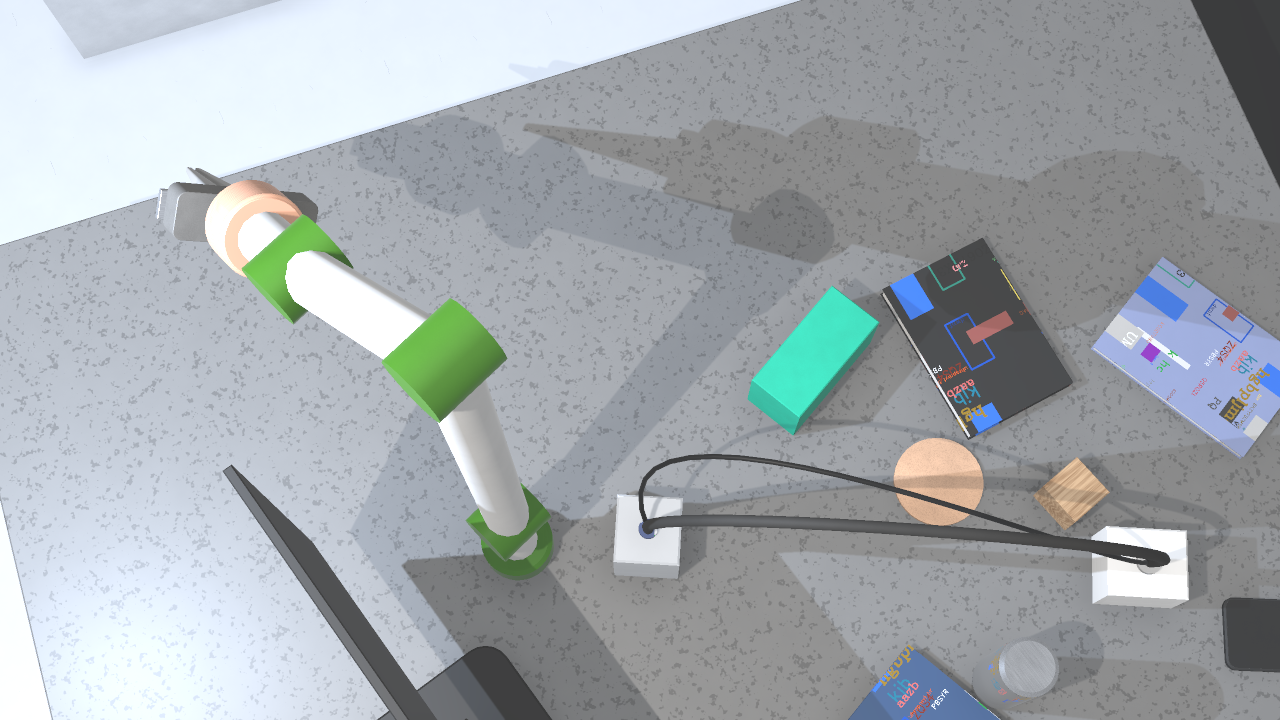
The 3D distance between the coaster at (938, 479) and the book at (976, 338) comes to 0.15 metres.
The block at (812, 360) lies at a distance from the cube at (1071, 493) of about 0.28 metres.
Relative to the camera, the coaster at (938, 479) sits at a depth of 1.68 metres.
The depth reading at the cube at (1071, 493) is 1.63 metres.
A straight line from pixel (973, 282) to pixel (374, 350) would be 0.82 metres long.
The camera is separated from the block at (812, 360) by 1.64 metres.
